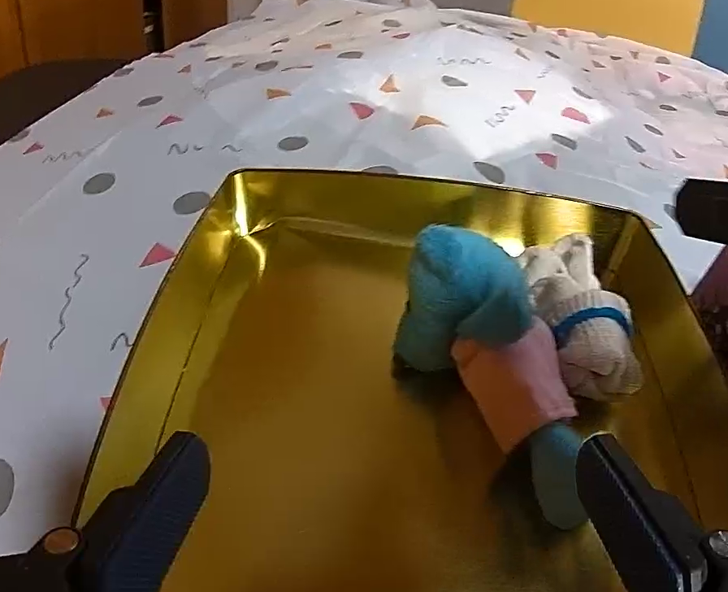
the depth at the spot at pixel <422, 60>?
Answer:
I'd say 55.2cm.
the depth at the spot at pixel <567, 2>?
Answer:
I'd say 81.2cm.
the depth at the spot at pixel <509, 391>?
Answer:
I'd say 19.6cm.
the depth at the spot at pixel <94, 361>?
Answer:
I'd say 25.5cm.
